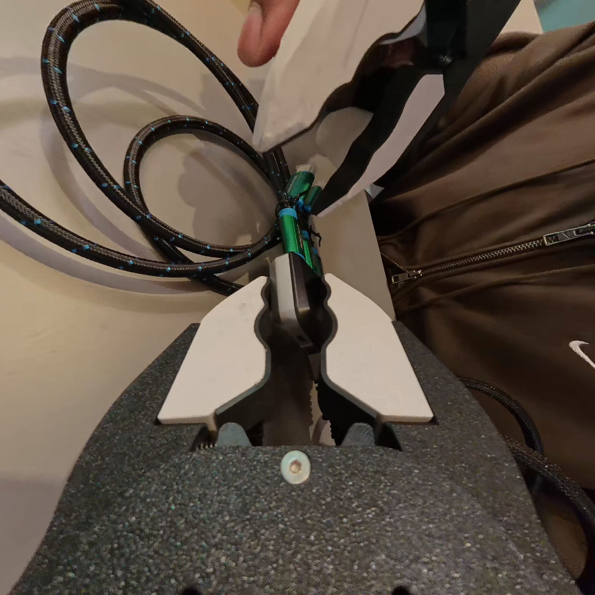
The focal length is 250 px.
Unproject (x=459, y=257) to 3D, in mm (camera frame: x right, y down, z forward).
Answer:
(159, -39, 245)

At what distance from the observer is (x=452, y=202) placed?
0.854 feet

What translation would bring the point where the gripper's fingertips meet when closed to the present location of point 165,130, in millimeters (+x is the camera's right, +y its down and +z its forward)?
(-76, -87, 1)

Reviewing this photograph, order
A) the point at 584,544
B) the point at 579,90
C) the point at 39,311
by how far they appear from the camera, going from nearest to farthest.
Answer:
the point at 39,311
the point at 584,544
the point at 579,90

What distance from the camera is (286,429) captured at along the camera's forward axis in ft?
0.49

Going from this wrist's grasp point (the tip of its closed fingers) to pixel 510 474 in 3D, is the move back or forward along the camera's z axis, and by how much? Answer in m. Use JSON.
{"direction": "back", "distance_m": 0.092}

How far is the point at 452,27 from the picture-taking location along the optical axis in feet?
0.37

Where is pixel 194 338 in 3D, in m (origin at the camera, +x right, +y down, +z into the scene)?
(-0.036, 0.014, 0.087)

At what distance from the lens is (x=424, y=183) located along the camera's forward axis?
0.999ft

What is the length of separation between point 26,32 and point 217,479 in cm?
19.8

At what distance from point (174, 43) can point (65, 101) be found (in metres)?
0.13

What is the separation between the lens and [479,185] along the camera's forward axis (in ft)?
0.80

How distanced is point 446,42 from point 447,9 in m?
0.01

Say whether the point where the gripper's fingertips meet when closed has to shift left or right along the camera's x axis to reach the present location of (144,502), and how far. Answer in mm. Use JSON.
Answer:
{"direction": "left", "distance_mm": 27}

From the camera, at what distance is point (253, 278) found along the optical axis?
0.17m

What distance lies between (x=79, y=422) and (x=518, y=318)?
0.934 ft

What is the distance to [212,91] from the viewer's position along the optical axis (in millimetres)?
189

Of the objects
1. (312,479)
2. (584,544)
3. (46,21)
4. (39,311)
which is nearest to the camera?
(312,479)

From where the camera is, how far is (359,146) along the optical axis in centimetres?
13.7

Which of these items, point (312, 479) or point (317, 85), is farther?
point (317, 85)

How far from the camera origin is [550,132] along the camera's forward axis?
220mm

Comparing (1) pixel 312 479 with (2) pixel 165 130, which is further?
(2) pixel 165 130

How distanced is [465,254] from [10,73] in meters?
0.32

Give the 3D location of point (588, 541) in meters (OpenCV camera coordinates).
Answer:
(0.171, 0.143, 0.147)

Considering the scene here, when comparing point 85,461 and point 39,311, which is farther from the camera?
point 39,311

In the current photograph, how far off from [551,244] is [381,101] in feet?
0.60

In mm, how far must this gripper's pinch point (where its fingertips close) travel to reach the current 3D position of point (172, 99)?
142
